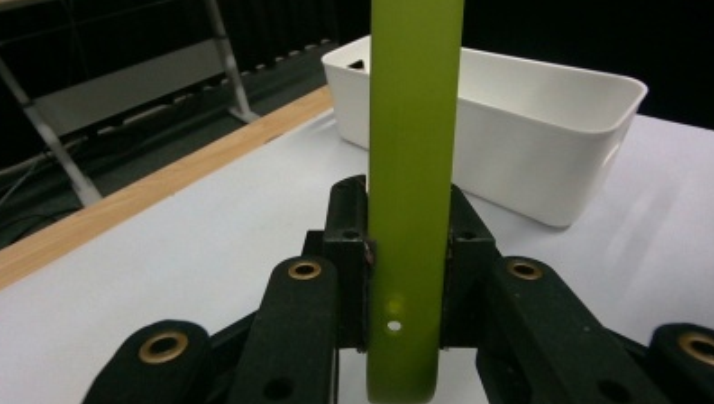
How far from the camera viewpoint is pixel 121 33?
1.62m

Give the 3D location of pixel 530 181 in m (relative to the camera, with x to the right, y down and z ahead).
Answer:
(0.132, -0.016, 0.298)

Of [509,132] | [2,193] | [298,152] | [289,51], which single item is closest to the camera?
[509,132]

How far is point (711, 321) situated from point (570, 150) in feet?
0.45

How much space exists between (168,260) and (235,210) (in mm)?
74

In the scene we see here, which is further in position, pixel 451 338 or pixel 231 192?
pixel 231 192

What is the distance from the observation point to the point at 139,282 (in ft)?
1.04

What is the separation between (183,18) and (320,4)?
0.97 m

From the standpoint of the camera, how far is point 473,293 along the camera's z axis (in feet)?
0.27

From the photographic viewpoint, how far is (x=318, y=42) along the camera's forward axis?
258.3 centimetres

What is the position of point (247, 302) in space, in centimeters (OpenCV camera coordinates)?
(-8.1, 7.4, 29.1)

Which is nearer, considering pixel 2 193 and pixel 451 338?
pixel 451 338

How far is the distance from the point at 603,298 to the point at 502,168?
0.11 meters

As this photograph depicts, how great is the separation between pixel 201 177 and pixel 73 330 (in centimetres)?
21.4

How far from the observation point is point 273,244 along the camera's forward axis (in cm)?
33.4

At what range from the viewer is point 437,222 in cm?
7.8

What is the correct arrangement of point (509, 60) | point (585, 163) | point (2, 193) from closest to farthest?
point (585, 163)
point (509, 60)
point (2, 193)

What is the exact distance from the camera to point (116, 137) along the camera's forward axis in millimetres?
1877

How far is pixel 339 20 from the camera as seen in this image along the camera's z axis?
4.883 ft

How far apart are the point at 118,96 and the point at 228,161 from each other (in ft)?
4.37

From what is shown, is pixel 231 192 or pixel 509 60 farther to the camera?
pixel 231 192

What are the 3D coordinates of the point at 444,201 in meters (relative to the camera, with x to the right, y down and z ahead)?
(0.017, 0.000, 0.077)

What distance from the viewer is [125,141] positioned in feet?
6.05
